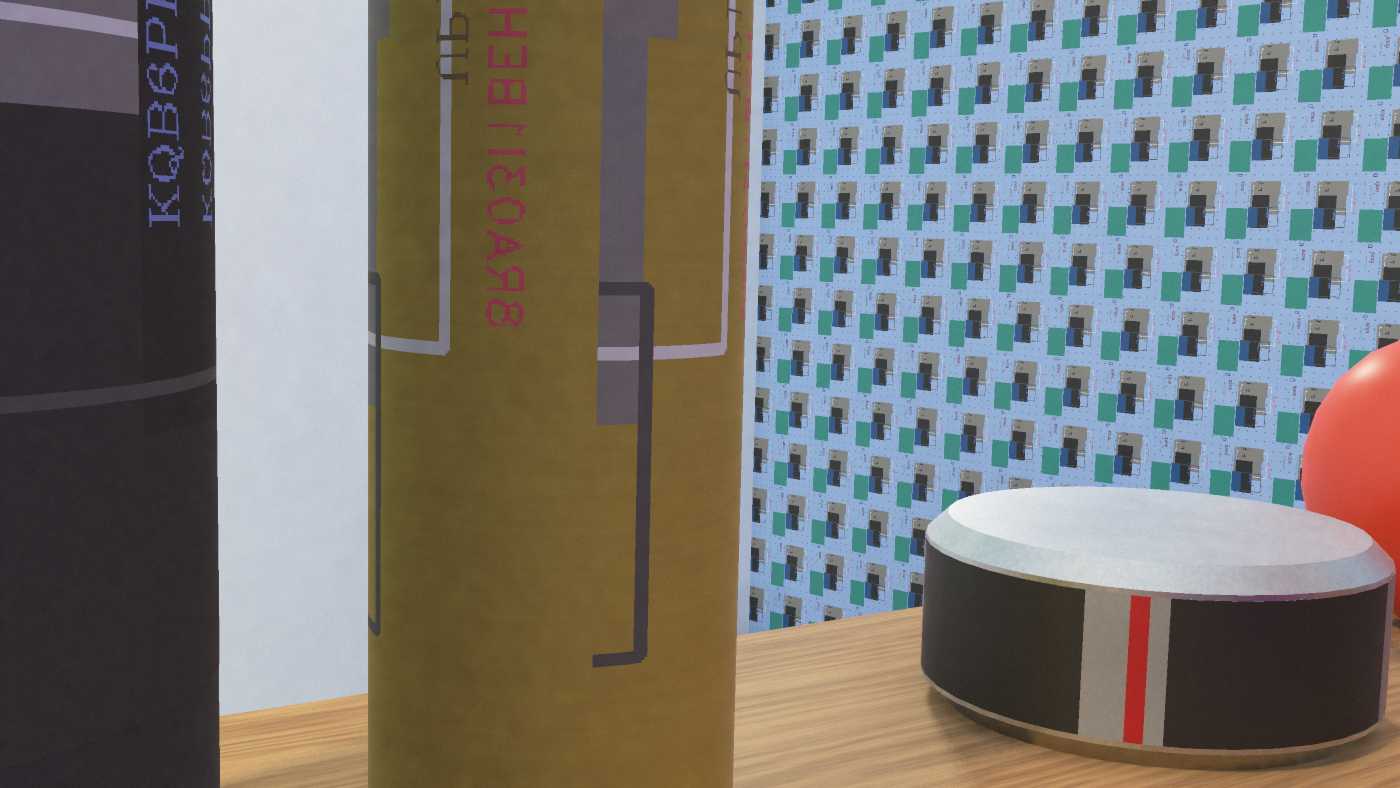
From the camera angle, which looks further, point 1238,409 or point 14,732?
point 1238,409

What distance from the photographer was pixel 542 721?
201 mm

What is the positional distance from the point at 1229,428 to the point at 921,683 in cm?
366.4

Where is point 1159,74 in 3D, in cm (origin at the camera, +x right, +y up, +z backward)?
(113.0, 78.6, -382.8)

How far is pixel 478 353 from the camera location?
19.7cm

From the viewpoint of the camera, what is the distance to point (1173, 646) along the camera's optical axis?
0.256 meters

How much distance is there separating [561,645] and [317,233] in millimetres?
3626

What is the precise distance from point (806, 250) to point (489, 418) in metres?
4.499

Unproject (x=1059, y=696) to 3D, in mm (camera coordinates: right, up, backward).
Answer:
(61, -51, -264)

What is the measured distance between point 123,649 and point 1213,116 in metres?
3.875

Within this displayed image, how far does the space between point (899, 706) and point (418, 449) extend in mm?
127

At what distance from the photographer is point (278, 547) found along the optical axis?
12.126ft

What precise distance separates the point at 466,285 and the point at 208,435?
0.044m

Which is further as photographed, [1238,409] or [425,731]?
[1238,409]

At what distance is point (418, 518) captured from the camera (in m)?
0.203

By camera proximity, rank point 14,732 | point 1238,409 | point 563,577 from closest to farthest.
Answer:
point 14,732 < point 563,577 < point 1238,409

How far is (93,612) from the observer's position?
0.472 ft

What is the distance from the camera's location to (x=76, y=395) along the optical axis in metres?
0.141

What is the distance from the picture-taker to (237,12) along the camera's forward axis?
3493 mm

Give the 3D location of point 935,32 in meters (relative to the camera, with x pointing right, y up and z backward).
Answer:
(0.649, 0.996, -4.286)

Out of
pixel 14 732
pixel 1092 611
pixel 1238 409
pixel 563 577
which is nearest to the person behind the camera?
pixel 14 732

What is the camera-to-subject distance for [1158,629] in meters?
0.256

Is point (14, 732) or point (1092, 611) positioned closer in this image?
point (14, 732)
